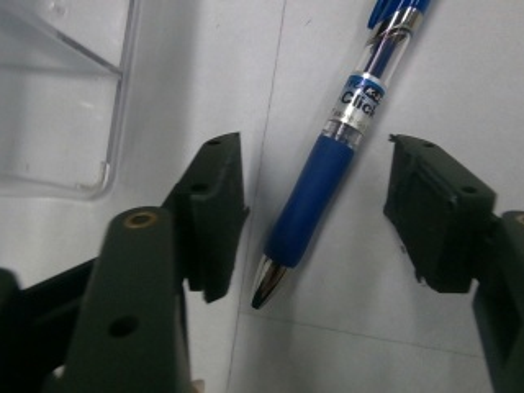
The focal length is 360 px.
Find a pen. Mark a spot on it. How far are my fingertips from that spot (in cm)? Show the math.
Where the fingertips would meet: at (308, 181), depth ≈ 10.8 cm
Pen: at (395, 20), depth ≈ 10.2 cm
Ahead = object depth - fingertip depth = 10.2 - 10.8 = -0.6 cm
Right of the fingertips ≈ 2.5 cm
Down from the fingertips ≈ -4.6 cm
Distance = √(ahead² + right² + down²) = √((-0.6)² + 2.5² + (-4.6)²) = 5.3 cm
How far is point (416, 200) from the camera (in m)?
0.082
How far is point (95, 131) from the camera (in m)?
0.120
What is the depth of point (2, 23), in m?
0.126
